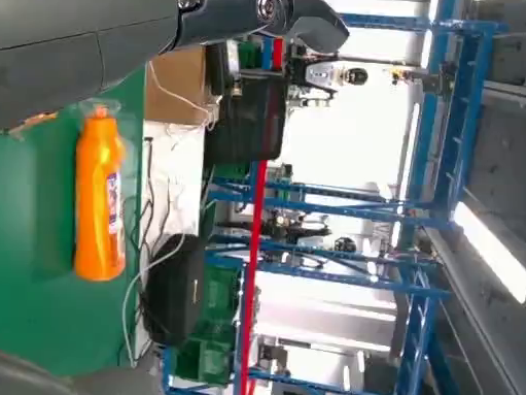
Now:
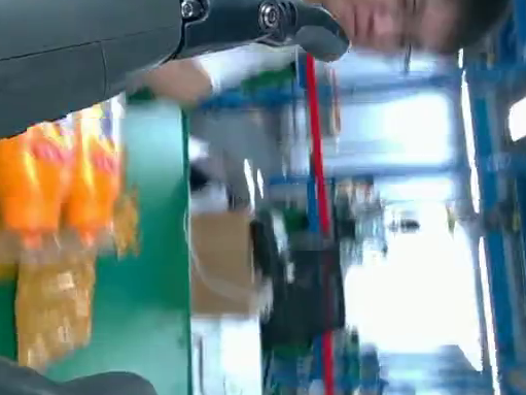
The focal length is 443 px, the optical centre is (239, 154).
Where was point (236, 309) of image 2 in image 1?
[183, 121]
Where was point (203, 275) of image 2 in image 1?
[157, 82]
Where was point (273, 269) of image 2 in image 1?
[221, 91]
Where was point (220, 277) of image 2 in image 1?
[173, 87]
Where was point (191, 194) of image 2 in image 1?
hidden
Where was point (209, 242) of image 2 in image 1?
[165, 53]
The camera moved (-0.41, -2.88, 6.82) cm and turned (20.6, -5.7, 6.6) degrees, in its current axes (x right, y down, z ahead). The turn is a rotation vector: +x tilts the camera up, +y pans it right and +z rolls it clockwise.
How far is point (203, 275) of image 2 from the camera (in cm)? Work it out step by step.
In image 1: (157, 82)
Lens distortion: small
Without the rotation = (157, 82) rotated by (-20.6, 5.7, -6.6) degrees = (203, 250)
Parallax in y = 250 - 275 = -25 px
Pixels from centre = 250 - 154 = 96 px
Depth = (focal length · move down - pixels from centre · move ahead) / parallax = (443 · (-2.88) - 96 · 6.82) / (-25) = (-1275.84 - 654.72) / (-25) = -1930.56 / (-25) = 77.2 cm
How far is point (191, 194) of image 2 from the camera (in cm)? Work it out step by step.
In image 1: hidden, so can't triangulate
Estimated depth ≈ 83.0 cm
